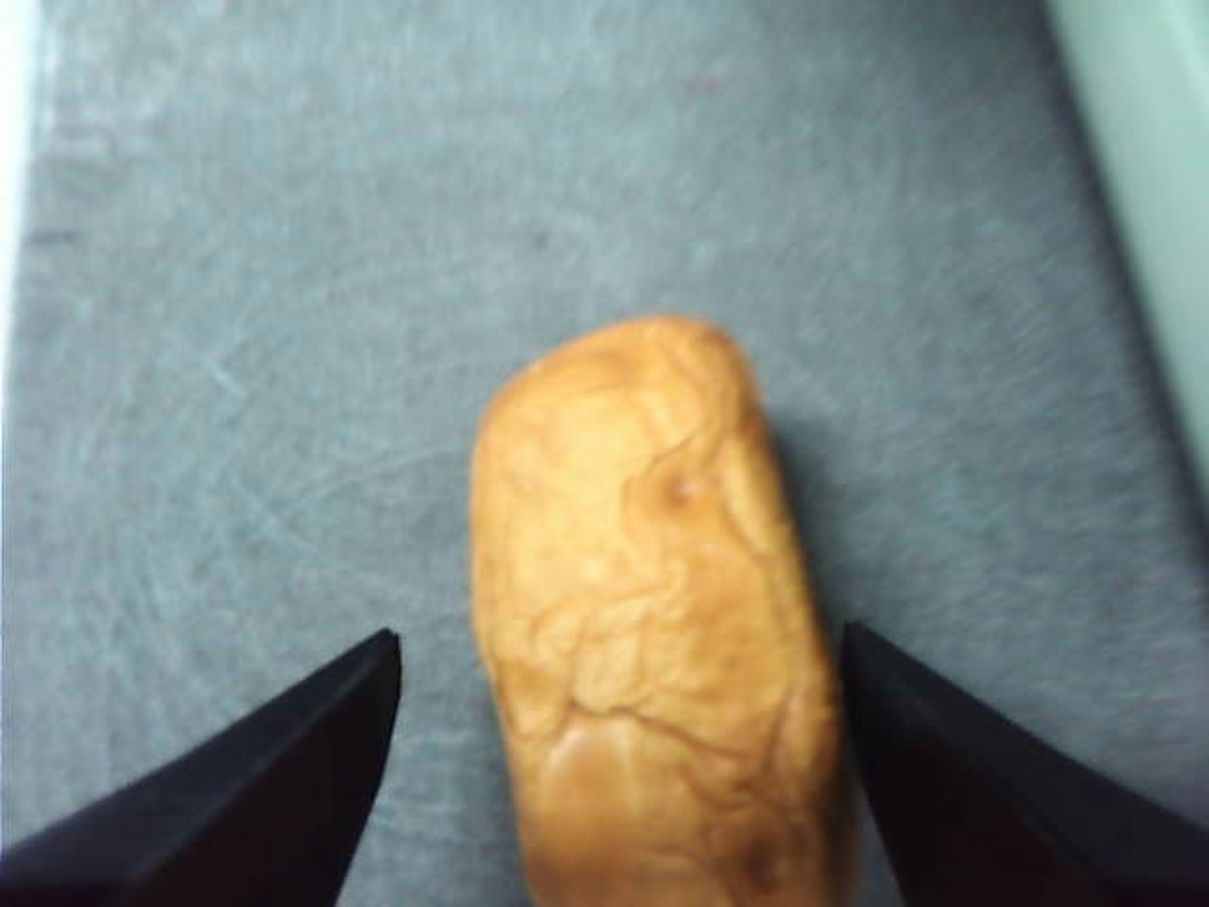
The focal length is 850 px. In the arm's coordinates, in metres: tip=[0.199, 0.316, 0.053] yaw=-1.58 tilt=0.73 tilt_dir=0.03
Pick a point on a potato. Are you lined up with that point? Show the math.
Potato: at (652, 626)
Going straight down, the gripper lands at: (626, 655)
Error right in the picture ~ 0.004 m
Error up in the picture ~ 0.001 m
Picture right, in the arm's axes = (cos(yaw), sin(yaw)) = (cos(-1.58), sin(-1.58)) = (-0.009, -1.000)
Picture up, in the arm's axes = (-sin(yaw), cos(yaw)) = (1.000, -0.009)
Move = error right * picture right + error up * picture up = 0.004 * (-0.009, -1.000) + 0.001 * (1.000, -0.009) = (0.001, -0.004) m
Goal = tip + move = (0.199, 0.316) + (0.001, -0.004) = (0.200, 0.312) m
Distance to move = sqrt(0.001**2 + (-0.004)**2) = 0.004 m
Lined up (within 0.02 m)? 0.004 < 0.02, so yes
